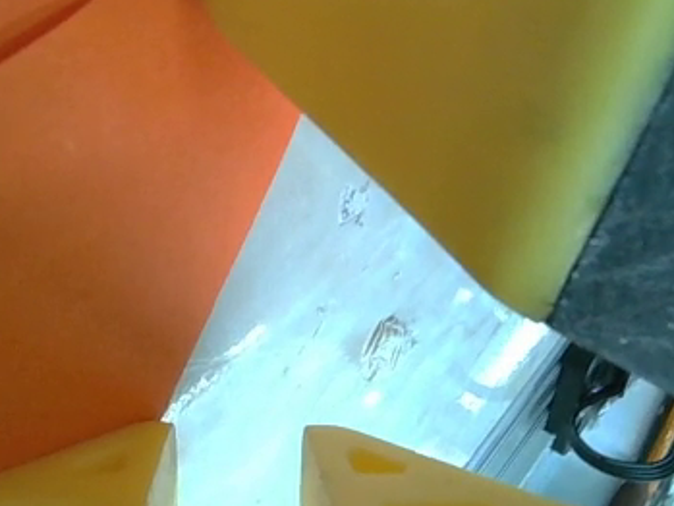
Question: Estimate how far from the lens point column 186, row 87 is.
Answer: 2.8 inches.

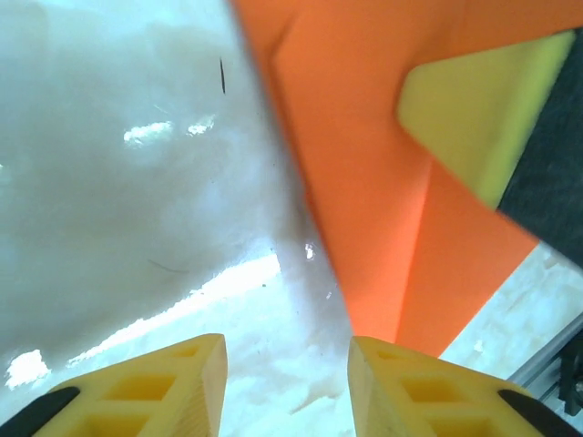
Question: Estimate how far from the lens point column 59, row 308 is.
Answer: 3.9 inches.

